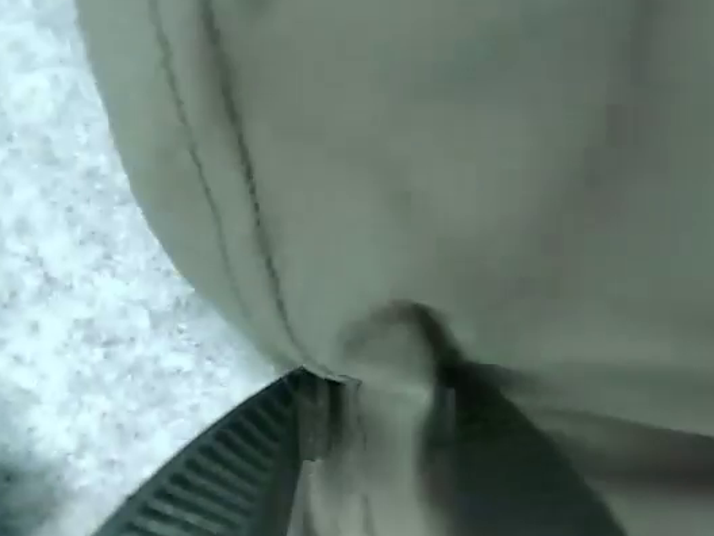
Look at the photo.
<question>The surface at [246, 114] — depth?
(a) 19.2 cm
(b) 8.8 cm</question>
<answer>b</answer>
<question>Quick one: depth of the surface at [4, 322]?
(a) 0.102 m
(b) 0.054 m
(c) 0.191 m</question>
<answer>a</answer>
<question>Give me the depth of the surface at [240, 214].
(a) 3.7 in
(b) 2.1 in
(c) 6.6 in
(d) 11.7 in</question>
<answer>a</answer>
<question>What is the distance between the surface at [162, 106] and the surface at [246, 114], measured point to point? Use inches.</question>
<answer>0.4 in.</answer>
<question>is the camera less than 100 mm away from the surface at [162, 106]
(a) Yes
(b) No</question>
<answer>a</answer>
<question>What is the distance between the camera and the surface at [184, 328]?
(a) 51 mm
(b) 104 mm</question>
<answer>b</answer>
